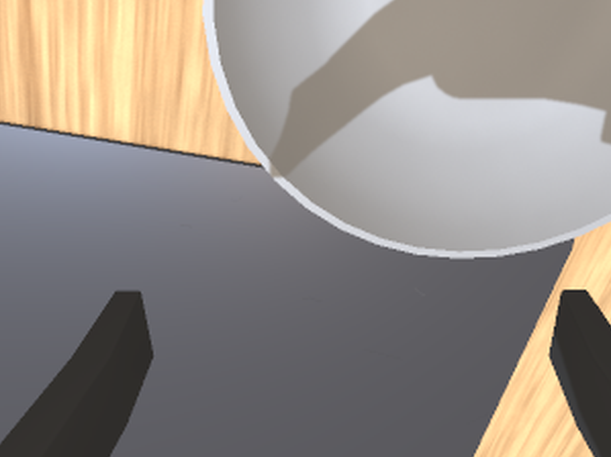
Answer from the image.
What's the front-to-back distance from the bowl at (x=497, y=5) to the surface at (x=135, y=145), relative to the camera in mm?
42mm
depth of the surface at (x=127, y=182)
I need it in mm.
259mm
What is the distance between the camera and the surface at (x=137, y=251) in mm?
278mm
